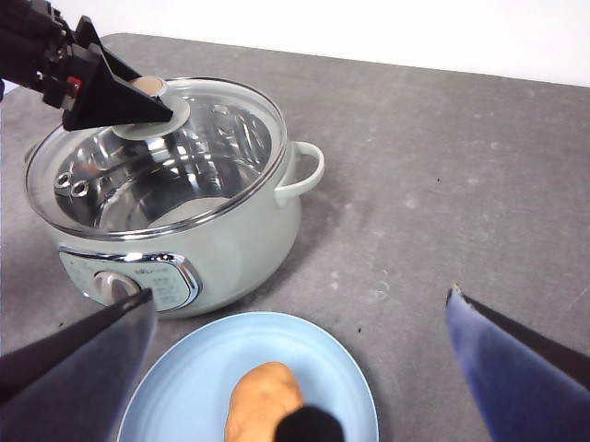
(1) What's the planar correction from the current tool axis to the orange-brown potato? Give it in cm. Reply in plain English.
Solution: About 2.5 cm to the left and 15.4 cm down.
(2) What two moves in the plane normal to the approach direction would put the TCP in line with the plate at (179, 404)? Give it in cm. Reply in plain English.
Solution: Roughly 10.4 cm to the left and 20.2 cm down.
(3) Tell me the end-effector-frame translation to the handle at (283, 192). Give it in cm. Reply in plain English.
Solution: Measured from the fingertips in gripper coordinates, the handle at (283, 192) lies 1.6 cm to the left, 3.8 cm down and 23.4 cm forward.
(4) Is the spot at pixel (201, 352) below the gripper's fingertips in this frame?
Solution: Yes.
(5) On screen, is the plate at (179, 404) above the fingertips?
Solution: No.
